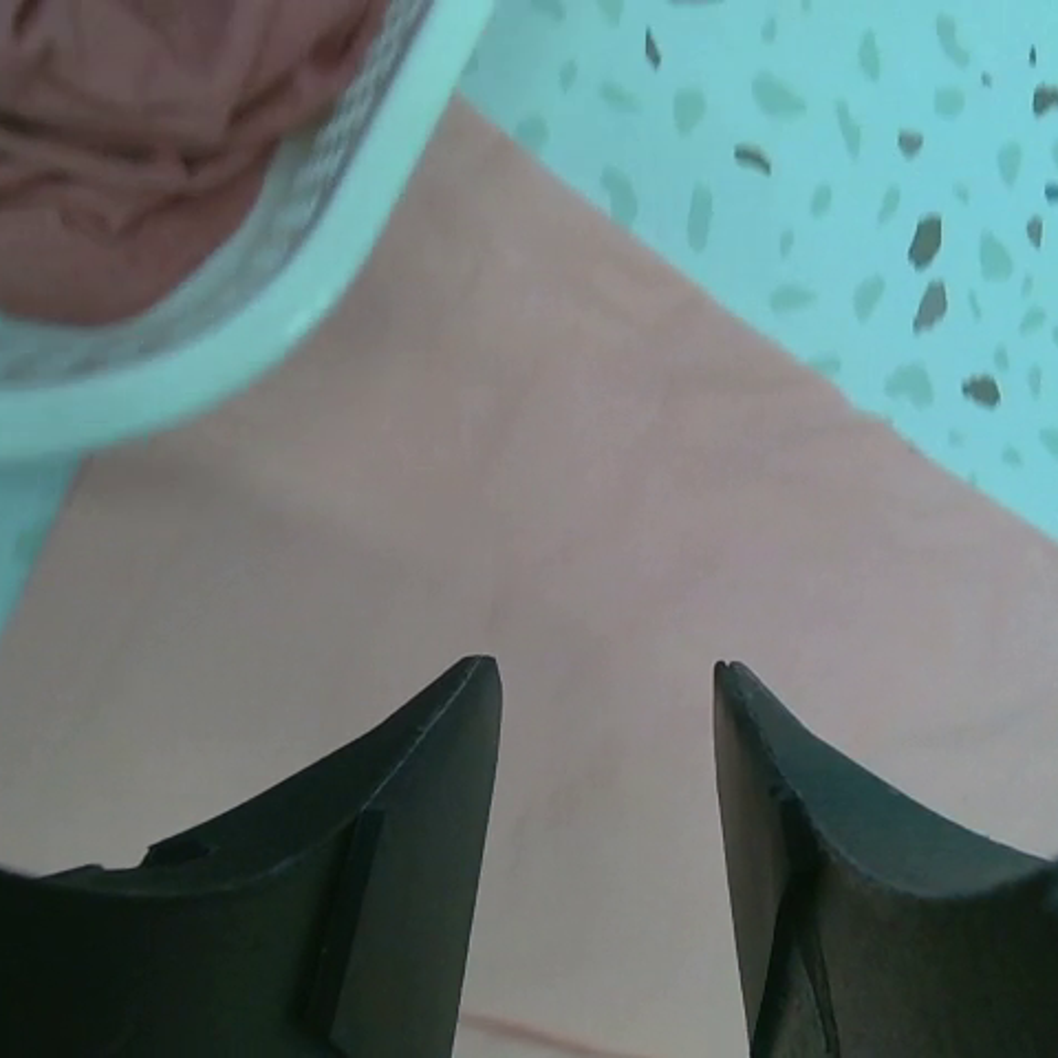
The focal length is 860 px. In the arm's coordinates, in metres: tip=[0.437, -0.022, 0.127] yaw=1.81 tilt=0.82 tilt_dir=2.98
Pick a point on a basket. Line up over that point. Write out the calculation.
Basket: at (23, 391)
Where the gripper would land: (467, 583)
Offset right in the picture ≈ -0.086 m
Offset up in the picture ≈ 0.048 m
Picture right, in the arm's axes = (cos(yaw), sin(yaw)) = (cos(1.81), sin(1.81)) = (-0.237, 0.972)
Picture up, in the arm's axes = (-sin(yaw), cos(yaw)) = (-0.972, -0.237)
Move = offset right × picture right + offset up × picture up = -0.086 × (-0.237, 0.972) + 0.048 × (-0.972, -0.237) = (-0.026, -0.095) m
New position = tip + move = (0.437, -0.022) + (-0.026, -0.095) = (0.411, -0.117) m
Distance to move = √((-0.026)² + (-0.095)²) = 0.098 m
Lined up already (within 0.02 m)? 0.098 ≥ 0.02, so no
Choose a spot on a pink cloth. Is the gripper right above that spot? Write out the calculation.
Pink cloth: at (532, 457)
Where the gripper would land: (467, 583)
Offset right in the picture ≈ 0.020 m
Offset up in the picture ≈ 0.036 m
Picture right, in the arm's axes = (cos(yaw), sin(yaw)) = (cos(1.81), sin(1.81)) = (-0.237, 0.972)
Picture up, in the arm's axes = (-sin(yaw), cos(yaw)) = (-0.972, -0.237)
Move = offset right × picture right + offset up × picture up = 0.020 × (-0.237, 0.972) + 0.036 × (-0.972, -0.237) = (-0.040, 0.011) m
New position = tip + move = (0.437, -0.022) + (-0.040, 0.011) = (0.397, -0.011) m
Distance to move = √((-0.040)² + 0.011²) = 0.041 m
Lined up (within 0.02 m)? 0.041 ≥ 0.02, so no
